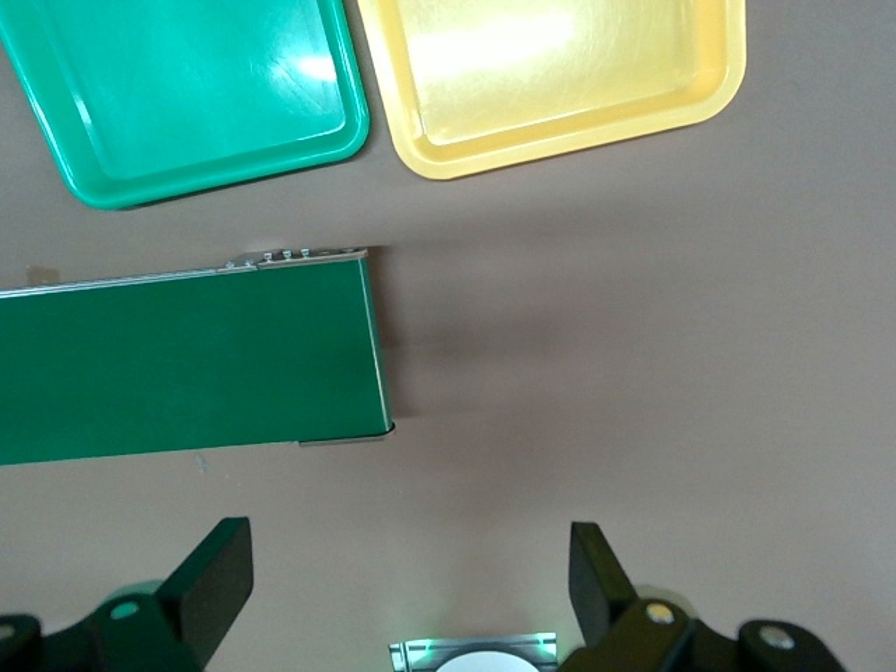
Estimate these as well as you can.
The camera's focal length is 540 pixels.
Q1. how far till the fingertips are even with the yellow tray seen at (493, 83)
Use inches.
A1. Roughly 11.3 inches.

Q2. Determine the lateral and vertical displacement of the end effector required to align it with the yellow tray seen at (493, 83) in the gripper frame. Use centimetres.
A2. To line the gripper up with the yellow tray seen at (493, 83) in its own frame, it should move 4.6 centimetres right and 22.8 centimetres up.

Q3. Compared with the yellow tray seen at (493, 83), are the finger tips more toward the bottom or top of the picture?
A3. The finger tips are closer to the bottom edge than the yellow tray seen at (493, 83).

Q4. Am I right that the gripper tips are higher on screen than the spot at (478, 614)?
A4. Yes.

